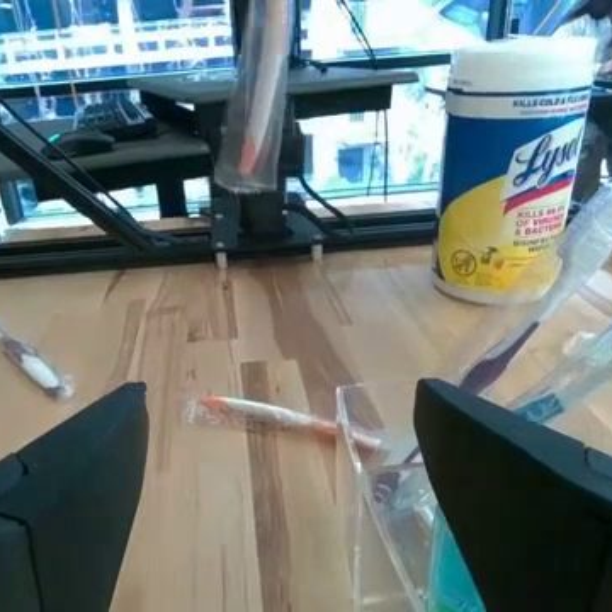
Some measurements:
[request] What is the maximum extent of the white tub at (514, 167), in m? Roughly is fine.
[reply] Somewhere around 0.21 m.
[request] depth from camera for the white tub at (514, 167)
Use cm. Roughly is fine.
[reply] Roughly 43 cm.
